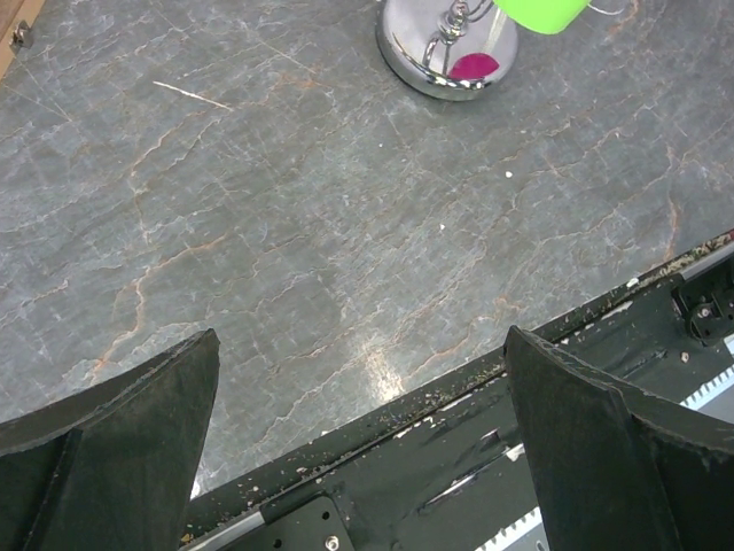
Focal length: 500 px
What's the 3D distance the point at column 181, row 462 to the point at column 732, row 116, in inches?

29.5

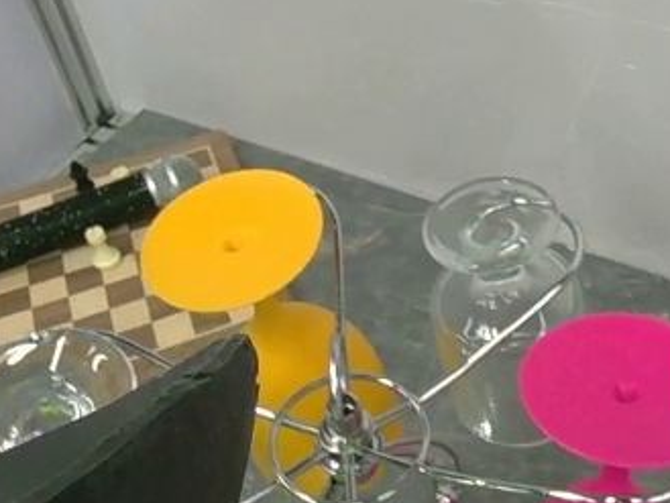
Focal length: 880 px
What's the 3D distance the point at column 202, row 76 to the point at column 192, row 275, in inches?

24.3

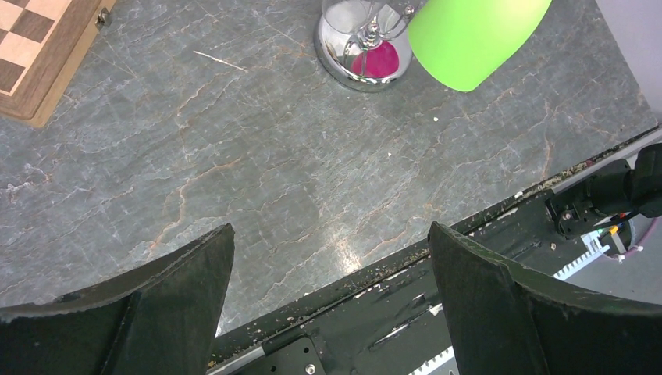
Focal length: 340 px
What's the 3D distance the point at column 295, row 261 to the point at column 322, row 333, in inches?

3.5

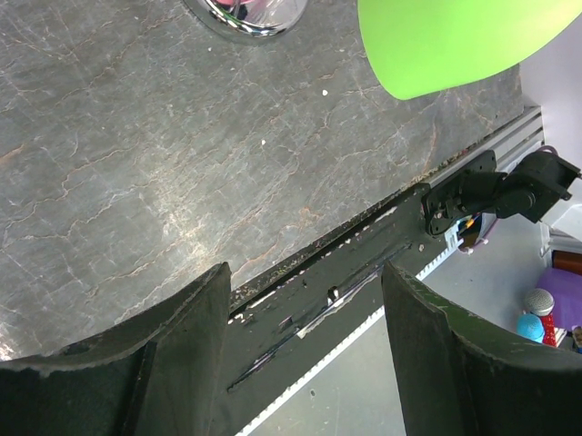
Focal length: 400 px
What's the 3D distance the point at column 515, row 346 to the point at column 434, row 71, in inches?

6.7

